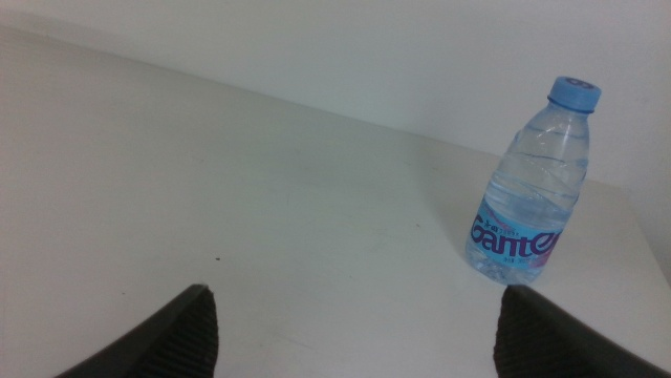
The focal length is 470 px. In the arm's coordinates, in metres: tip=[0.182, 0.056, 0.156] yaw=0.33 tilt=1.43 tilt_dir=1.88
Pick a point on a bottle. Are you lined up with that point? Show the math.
Bottle: at (525, 210)
Going straight down, the gripper lands: below the picture
Error right in the picture ~ 0.147 m
Error up in the picture ~ 0.217 m
Picture right, in the arm's axes = (cos(yaw), sin(yaw)) = (cos(0.33), sin(0.33)) = (0.946, 0.324)
Picture up, in the arm's axes = (-sin(yaw), cos(yaw)) = (-0.324, 0.946)
Move = error right * picture right + error up * picture up = 0.147 * (0.946, 0.324) + 0.217 * (-0.324, 0.946) = (0.069, 0.253) m
Target = tip + move = (0.182, 0.056) + (0.069, 0.253) = (0.251, 0.309) m
Distance to move = sqrt(0.069**2 + 0.253**2) = 0.262 m
Lined up (within 0.02 m)? 0.262 >= 0.02, so no
